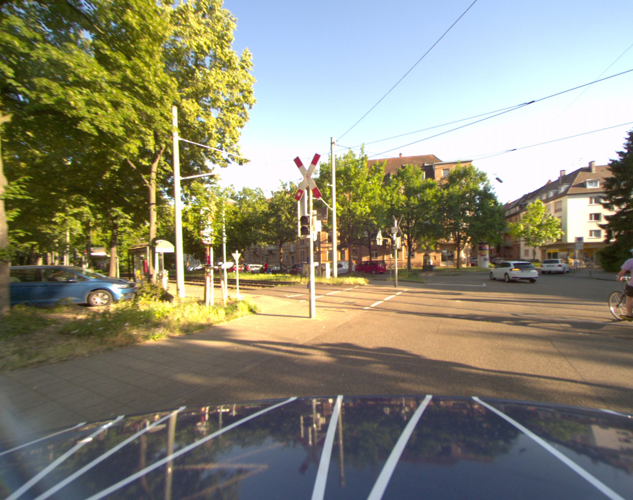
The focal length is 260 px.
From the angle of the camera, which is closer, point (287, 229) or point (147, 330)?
point (147, 330)

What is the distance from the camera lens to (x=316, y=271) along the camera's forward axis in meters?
20.5

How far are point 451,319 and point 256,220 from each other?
1213 inches

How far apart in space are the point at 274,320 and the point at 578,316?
8432 mm

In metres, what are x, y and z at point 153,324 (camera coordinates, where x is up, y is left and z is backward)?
(-1.91, 4.07, -6.95)

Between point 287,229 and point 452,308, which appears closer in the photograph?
point 452,308

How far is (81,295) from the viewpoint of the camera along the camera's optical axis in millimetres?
9978

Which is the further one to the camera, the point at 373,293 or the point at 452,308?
the point at 373,293

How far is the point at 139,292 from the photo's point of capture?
483 inches

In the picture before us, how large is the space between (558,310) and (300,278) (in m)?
15.8

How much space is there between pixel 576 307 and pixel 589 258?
4989 centimetres

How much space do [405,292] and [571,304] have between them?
245 inches

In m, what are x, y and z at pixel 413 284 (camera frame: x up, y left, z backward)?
(-2.31, -6.52, -16.78)

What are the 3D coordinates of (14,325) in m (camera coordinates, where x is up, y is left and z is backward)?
(-1.72, 6.68, -6.45)

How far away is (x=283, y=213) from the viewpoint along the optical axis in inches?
1333

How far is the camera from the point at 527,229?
41601mm

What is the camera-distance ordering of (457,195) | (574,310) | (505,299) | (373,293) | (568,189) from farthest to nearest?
(568,189)
(457,195)
(373,293)
(505,299)
(574,310)

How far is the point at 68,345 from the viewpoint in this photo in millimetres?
5757

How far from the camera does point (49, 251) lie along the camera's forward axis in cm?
3399

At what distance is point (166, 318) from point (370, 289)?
978 cm

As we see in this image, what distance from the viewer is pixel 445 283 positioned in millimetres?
16915

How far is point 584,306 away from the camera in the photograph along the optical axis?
7728mm

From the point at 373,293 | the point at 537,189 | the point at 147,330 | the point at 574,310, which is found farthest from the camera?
the point at 537,189
